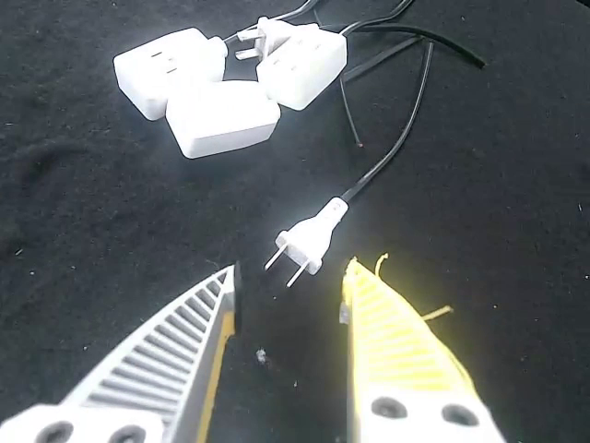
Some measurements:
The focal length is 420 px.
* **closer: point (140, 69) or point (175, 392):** point (175, 392)
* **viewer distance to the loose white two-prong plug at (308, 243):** 19.2 cm
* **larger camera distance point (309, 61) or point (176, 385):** point (309, 61)
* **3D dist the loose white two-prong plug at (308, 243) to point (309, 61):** 9.7 cm
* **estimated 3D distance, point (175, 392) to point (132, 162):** 14.8 cm
